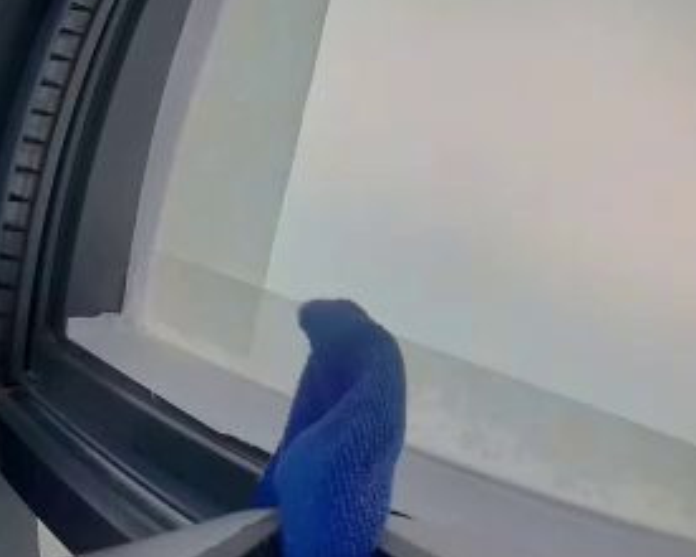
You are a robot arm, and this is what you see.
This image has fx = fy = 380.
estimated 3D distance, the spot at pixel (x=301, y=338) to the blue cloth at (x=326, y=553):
10.9 cm
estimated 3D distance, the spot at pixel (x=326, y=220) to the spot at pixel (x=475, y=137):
7.5 cm
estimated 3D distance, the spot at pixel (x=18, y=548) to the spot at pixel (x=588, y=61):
45.9 cm
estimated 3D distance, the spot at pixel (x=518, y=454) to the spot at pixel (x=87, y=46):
28.1 cm
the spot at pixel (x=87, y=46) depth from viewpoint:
15.8 cm
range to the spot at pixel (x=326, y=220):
17.8 cm
